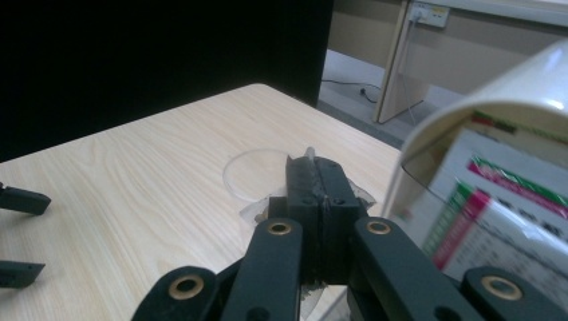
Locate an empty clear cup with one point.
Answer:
[259,175]

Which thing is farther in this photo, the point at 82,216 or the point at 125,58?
the point at 125,58

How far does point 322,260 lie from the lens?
0.082m

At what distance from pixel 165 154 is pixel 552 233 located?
16.19 inches

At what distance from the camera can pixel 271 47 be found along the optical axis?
1.092 m

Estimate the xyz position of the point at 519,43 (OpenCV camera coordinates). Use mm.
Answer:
(941, -471, 1149)

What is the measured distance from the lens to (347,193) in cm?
8.8

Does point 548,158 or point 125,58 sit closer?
point 548,158

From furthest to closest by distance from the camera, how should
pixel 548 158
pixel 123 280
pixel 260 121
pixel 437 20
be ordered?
pixel 437 20 → pixel 260 121 → pixel 123 280 → pixel 548 158

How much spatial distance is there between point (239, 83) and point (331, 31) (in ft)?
2.740

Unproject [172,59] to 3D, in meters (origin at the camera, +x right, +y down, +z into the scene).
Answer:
(-0.325, -0.300, 0.850)

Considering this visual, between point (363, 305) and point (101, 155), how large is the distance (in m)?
0.442

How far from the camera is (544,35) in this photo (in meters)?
1.093

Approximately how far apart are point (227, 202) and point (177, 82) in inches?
26.52

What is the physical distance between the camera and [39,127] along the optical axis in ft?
2.293

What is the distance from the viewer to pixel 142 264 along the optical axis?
0.281m

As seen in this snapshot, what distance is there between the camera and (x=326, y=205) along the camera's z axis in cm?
8.3

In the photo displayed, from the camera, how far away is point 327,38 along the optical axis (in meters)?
1.273
